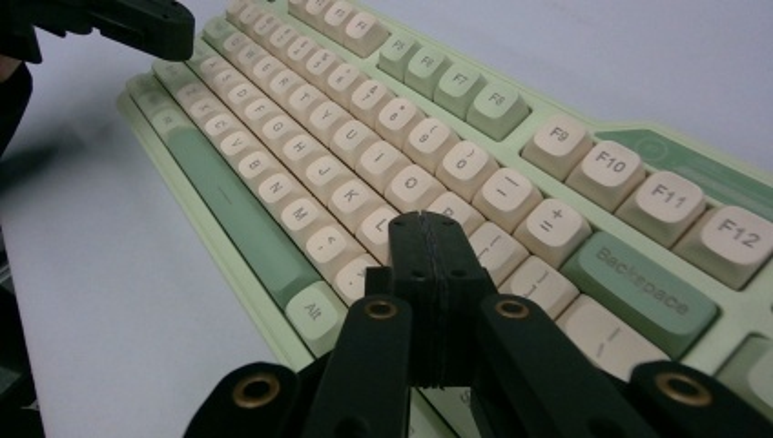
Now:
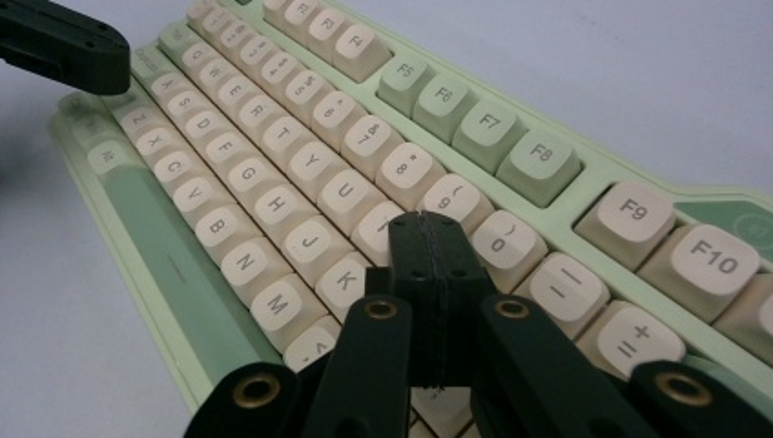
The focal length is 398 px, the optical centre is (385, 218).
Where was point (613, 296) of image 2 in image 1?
[544, 196]
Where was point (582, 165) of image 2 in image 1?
[530, 109]
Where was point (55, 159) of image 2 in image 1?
[119, 132]
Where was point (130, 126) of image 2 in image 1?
[184, 98]
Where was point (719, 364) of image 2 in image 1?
[610, 233]
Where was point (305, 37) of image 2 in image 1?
[321, 24]
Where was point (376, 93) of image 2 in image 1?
[377, 66]
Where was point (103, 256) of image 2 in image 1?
[161, 201]
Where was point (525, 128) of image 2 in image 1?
[485, 82]
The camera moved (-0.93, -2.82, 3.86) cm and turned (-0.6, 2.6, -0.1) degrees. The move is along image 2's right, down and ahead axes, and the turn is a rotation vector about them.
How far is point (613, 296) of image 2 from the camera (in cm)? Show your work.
Same point in image 1: (544, 196)
Lens distortion: small
With the camera's turn undone = (544, 196) rotated by (0.6, -2.6, 0.1) degrees = (524, 192)
Disparity in y = 192 - 296 = -104 px
Pixels from centre = 192 - 218 = -26 px
Depth = (focal length * move down - pixels from centre * move ahead) / disparity = (398 * (-2.82) - (-26) * 3.86) / (-104) = (-1122.36 - (-100.36)) / (-104) = -1022 / (-104) = 9.8 cm
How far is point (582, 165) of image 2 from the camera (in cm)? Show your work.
Same point in image 1: (530, 109)
Lens distortion: small
With the camera's turn undone = (530, 109) rotated by (0.6, -2.6, 0.1) degrees = (510, 106)
Disparity in x = 510 - 582 = -72 px
Pixels from centre = 510 - 385 = 125 px
Depth = (focal length * move right - pixels from centre * move ahead) / disparity = (398 * (-0.93) - 125 * 3.86) / (-72) = (-370.14 - 482.5) / (-72) = -852.64 / (-72) = 11.8 cm
